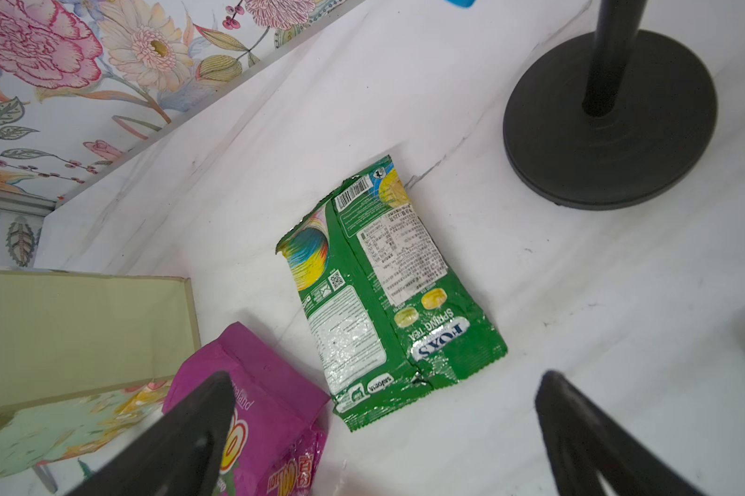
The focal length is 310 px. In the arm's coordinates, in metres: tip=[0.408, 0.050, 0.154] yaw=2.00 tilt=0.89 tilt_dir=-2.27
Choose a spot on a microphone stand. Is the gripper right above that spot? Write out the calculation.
Microphone stand: pixel (610, 129)
Where the gripper would land: (474, 350)
Error right in the image ~ 0.097 m
Error up in the image ~ 0.120 m
Image right, in the arm's axes = (cos(yaw), sin(yaw)) = (cos(2.00), sin(2.00)) = (-0.416, 0.909)
Image up, in the arm's axes = (-sin(yaw), cos(yaw)) = (-0.909, -0.416)
Move = error right * image right + error up * image up = 0.097 * (-0.416, 0.909) + 0.120 * (-0.909, -0.416) = (-0.149, 0.038) m
Goal = tip + move = (0.408, 0.050) + (-0.149, 0.038) = (0.259, 0.088) m
Length of the move = sqrt((-0.149)**2 + 0.038**2) = 0.154 m
Lined up (within 0.02 m)? 0.154 >= 0.02, so no
